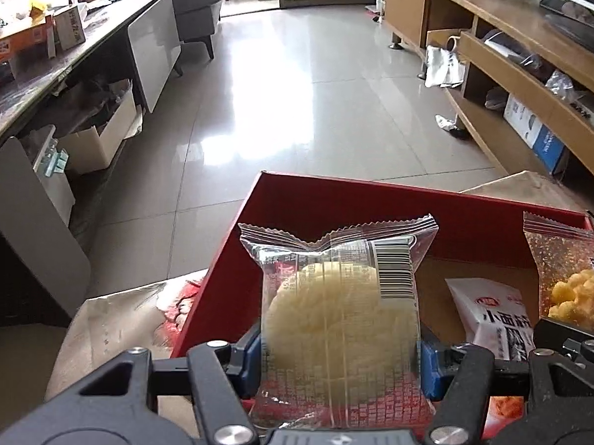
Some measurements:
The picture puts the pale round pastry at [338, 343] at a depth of 117 mm.
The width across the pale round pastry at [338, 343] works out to 52 mm.
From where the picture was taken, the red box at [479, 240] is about 291 mm away.
